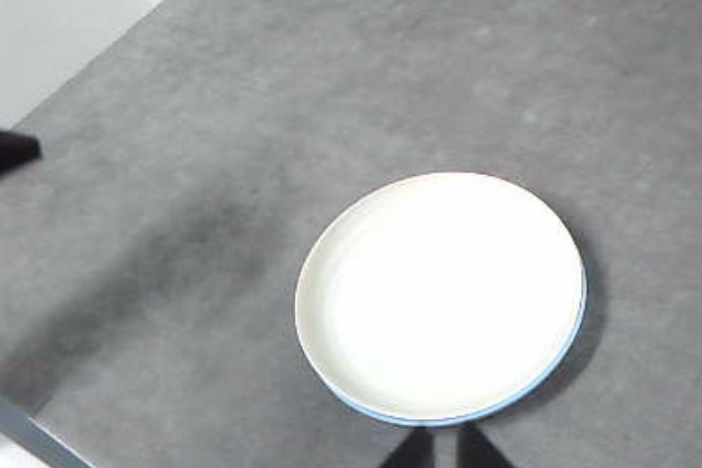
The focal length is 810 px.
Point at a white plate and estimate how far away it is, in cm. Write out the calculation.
Pixel: (440, 296)
Edges: (310, 363), (568, 234)
Size in pixels = √((568 − 310)² + (363 − 234)²) = 288 px
True size ≈ 20.0 cm
Distance = focal length × true size / size in pixels = 810 × 20.0 / 288 = 56.2 cm
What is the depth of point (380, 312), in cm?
58.4
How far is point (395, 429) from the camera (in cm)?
53.8
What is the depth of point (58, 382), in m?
0.624
